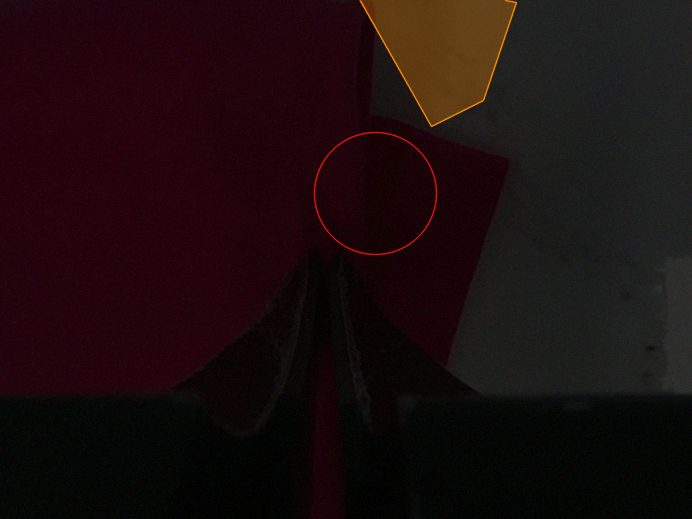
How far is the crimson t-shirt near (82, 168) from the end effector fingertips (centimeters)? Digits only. 6.2
